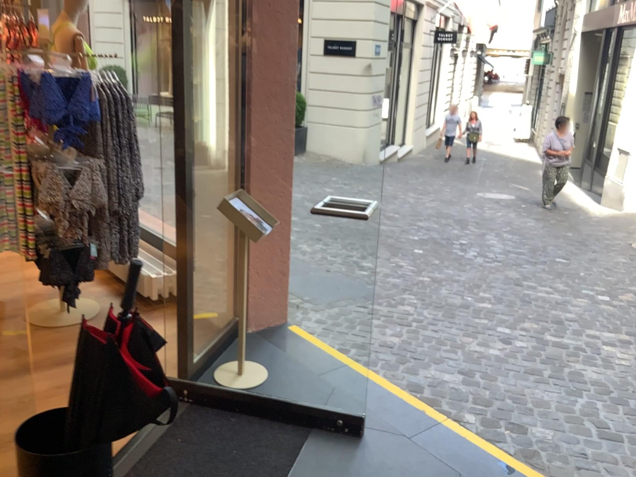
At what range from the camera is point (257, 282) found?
134 inches

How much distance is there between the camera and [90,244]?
3.26 metres

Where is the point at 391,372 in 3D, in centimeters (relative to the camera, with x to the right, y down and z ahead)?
(39, 71, 333)

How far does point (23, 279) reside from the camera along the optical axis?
13.4ft

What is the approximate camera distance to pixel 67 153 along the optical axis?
10.0 feet

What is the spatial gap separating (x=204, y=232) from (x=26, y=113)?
1085 mm

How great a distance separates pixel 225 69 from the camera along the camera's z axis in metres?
3.11

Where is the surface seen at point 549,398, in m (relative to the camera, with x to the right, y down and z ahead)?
(1.16, 0.81, 3.16)

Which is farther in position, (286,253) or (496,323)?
(496,323)

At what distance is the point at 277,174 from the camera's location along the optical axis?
10.8 feet

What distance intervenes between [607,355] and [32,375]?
3.26 m

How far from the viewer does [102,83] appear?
3.10m

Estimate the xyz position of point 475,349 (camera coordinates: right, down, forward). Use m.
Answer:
(0.96, 0.67, 3.80)

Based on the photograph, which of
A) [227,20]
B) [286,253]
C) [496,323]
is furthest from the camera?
[496,323]

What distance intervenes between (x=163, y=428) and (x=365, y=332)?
170 cm

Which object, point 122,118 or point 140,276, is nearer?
point 122,118

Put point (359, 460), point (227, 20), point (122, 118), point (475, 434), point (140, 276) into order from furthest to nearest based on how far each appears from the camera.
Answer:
point (140, 276) > point (122, 118) > point (227, 20) > point (475, 434) > point (359, 460)

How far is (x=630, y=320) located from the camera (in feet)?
15.4

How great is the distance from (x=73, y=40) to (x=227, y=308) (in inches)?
64.4

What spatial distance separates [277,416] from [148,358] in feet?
3.57

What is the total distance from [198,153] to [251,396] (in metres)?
1.39

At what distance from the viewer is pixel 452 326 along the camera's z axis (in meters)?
4.21

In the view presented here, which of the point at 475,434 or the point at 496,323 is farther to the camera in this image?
the point at 496,323
